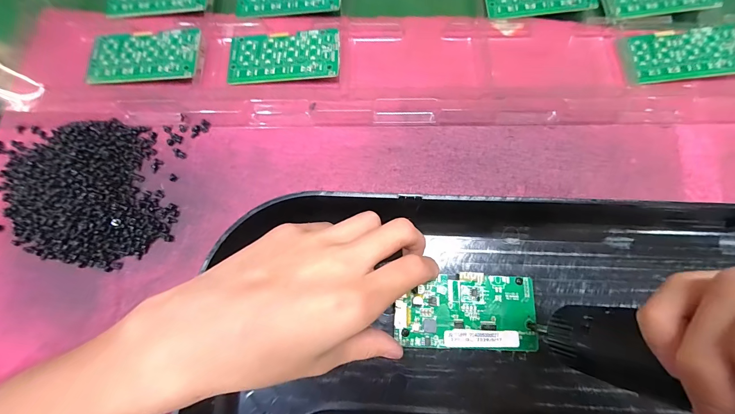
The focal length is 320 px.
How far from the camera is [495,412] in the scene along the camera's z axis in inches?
8.16

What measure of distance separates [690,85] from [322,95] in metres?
0.307

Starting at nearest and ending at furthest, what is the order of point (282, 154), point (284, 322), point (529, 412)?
point (284, 322)
point (529, 412)
point (282, 154)

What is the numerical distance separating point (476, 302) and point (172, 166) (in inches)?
9.85

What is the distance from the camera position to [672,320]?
108 mm

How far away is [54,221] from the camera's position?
23.0cm

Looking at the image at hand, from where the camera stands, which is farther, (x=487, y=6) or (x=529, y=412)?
(x=487, y=6)

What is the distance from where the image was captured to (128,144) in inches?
9.99

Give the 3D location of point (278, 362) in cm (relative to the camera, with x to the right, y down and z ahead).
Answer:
(-4.1, 7.2, 14.9)

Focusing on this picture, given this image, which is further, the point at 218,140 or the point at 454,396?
the point at 218,140

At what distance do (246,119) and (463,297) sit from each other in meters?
0.214

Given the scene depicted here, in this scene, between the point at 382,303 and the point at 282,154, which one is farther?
the point at 282,154

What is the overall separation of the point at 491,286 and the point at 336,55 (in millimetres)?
218

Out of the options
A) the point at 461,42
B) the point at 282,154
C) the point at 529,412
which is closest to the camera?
the point at 529,412

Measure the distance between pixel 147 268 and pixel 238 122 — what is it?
129 mm

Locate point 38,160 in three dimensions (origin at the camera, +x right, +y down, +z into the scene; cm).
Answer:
(-24.8, -3.5, 24.3)

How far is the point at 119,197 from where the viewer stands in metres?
0.242

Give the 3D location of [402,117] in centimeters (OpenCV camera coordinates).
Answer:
(2.9, -7.4, 26.7)

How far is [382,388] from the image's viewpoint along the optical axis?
8.34 inches

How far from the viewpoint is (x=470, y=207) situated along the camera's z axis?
0.782 ft

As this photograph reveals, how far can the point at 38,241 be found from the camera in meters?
0.231

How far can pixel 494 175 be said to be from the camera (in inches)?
10.04

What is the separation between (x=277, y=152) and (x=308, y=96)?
54 mm
